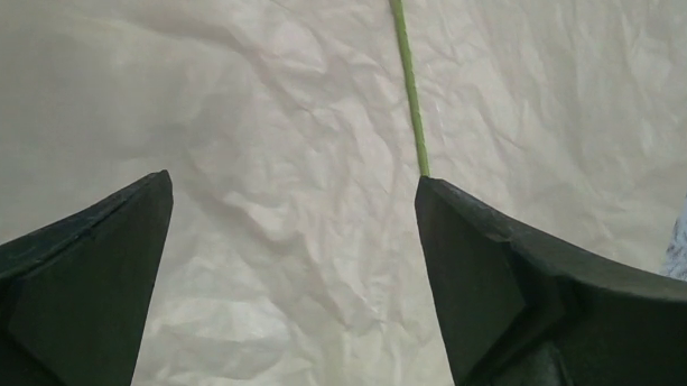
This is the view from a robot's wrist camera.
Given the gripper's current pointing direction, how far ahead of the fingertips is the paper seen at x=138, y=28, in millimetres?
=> 130
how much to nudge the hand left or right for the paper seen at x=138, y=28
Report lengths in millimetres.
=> left by 87
